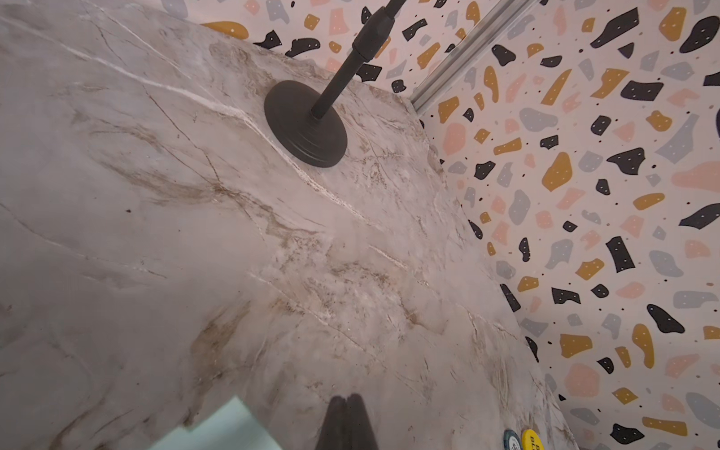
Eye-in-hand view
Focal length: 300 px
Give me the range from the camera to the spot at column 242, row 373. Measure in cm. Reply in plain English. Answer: The spot at column 242, row 373 sits 22 cm from the camera.
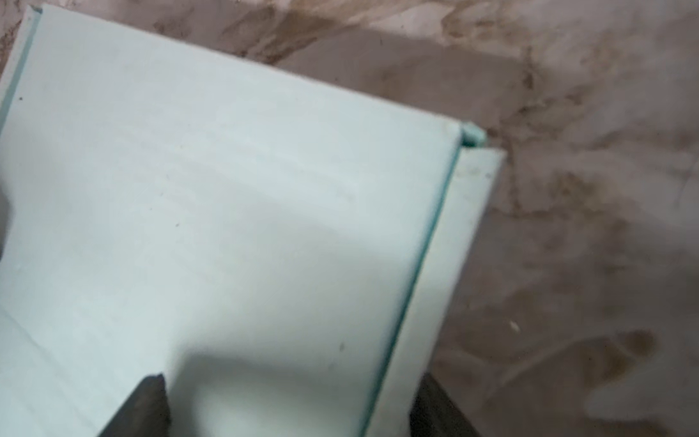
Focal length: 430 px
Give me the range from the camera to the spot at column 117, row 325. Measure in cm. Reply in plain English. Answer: The spot at column 117, row 325 sits 10 cm from the camera.
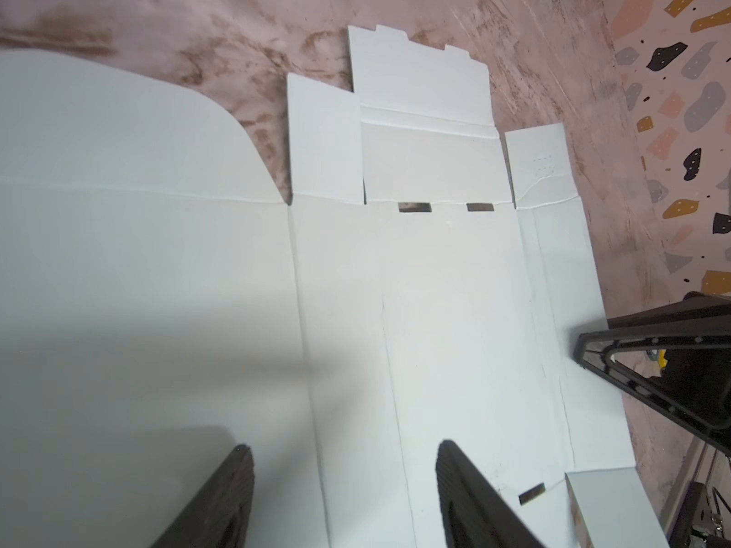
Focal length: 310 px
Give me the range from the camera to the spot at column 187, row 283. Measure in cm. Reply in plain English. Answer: The spot at column 187, row 283 sits 10 cm from the camera.
